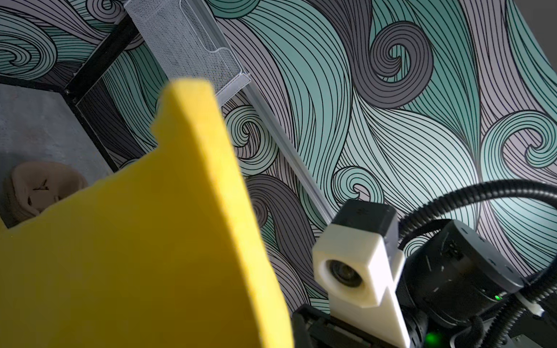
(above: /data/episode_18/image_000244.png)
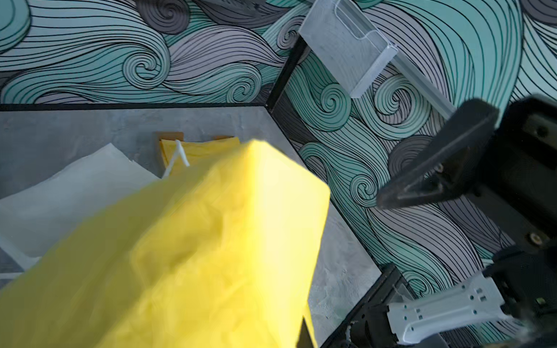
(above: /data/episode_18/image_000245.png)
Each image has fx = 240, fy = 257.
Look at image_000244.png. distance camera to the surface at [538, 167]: 0.50 m.
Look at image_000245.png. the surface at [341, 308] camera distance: 0.59 m.
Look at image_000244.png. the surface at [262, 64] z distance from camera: 0.60 m.
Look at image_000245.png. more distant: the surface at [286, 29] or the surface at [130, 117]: The surface at [286, 29].
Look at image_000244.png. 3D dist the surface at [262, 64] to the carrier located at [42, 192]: 0.50 m.
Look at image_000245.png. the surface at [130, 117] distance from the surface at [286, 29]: 0.53 m.
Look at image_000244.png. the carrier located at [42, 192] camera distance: 0.45 m.
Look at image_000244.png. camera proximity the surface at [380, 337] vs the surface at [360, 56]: The surface at [380, 337].
